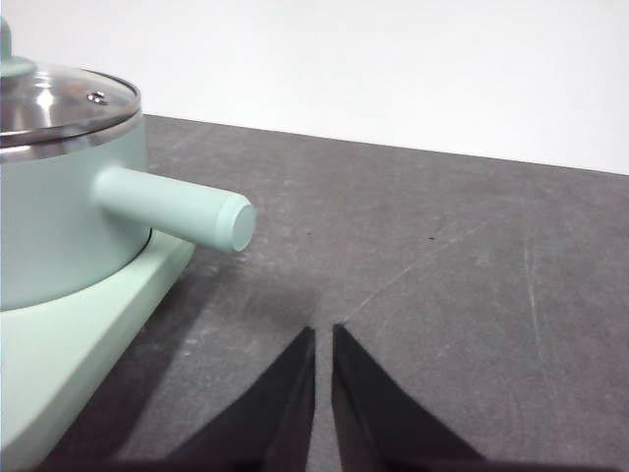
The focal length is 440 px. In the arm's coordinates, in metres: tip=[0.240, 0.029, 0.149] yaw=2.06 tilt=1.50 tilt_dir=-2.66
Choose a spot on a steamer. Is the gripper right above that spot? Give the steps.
Steamer: pixel (59, 226)
Where the gripper would land: below the picture
Offset right in the picture ≈ -0.135 m
Offset up in the picture ≈ 0.110 m
Picture right, in the arm's axes = (cos(yaw), sin(yaw)) = (cos(2.06), sin(2.06)) = (-0.470, 0.883)
Picture up, in the arm's axes = (-sin(yaw), cos(yaw)) = (-0.883, -0.470)
Move = offset right × picture right + offset up × picture up = -0.135 × (-0.470, 0.883) + 0.110 × (-0.883, -0.470) = (-0.034, -0.171) m
New position = tip + move = (0.240, 0.029) + (-0.034, -0.171) = (0.206, -0.142) m
Length of the move = √((-0.034)² + (-0.171)²) = 0.174 m
Lined up (within 0.02 m)? 0.174 ≥ 0.02, so no
